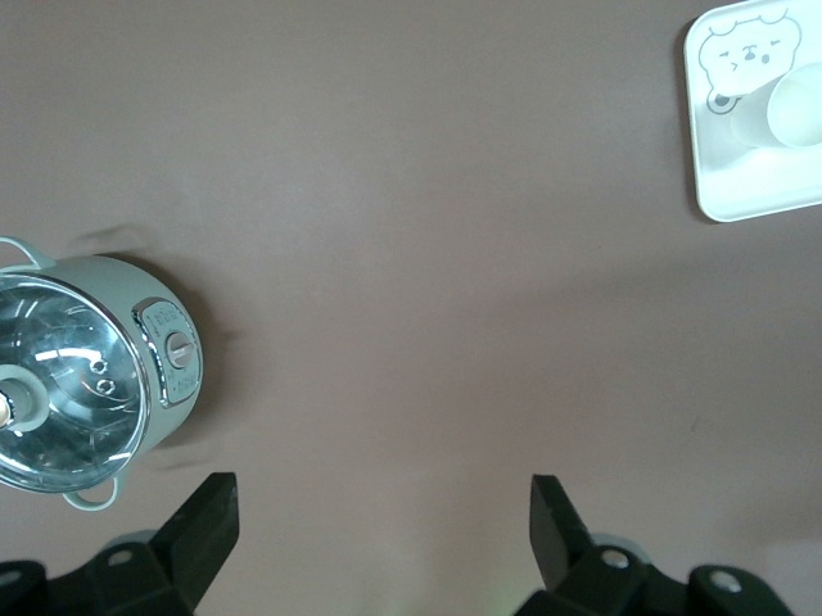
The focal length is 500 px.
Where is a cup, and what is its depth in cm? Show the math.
Pixel: (796, 108)
Endpoints: (775, 78), (775, 146)
Span in pixels = 146 - 78 = 68 px
Real span ~ 6.1 cm
Depth = focal length * real span / span in pixels = 500 * 6.1 / 68 = 44.9 cm
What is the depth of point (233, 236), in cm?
60.0
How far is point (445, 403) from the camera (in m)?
0.630
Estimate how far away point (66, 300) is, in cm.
52.6
